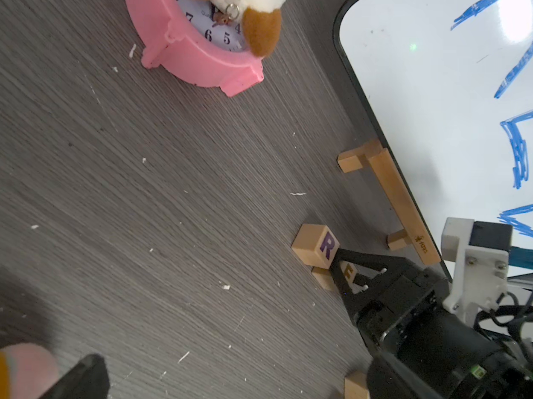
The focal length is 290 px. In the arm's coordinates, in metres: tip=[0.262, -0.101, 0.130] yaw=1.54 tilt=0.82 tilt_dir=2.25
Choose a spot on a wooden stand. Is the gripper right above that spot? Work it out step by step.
Wooden stand: pixel (371, 155)
Spot straight below the gripper: (117, 298)
Offset right in the image ≈ 0.230 m
Offset up in the image ≈ 0.107 m
Image right, in the arm's axes = (cos(yaw), sin(yaw)) = (cos(1.54), sin(1.54)) = (0.031, 1.000)
Image up, in the arm's axes = (-sin(yaw), cos(yaw)) = (-1.000, 0.031)
Move = offset right * image right + offset up * image up = 0.230 * (0.031, 1.000) + 0.107 * (-1.000, 0.031) = (-0.100, 0.233) m
Target = tip + move = (0.262, -0.101) + (-0.100, 0.233) = (0.162, 0.132) m
Length of the move = sqrt((-0.100)^2 + 0.233^2) = 0.254 m
Lined up (within 0.02 m)? 0.254 >= 0.02, so no
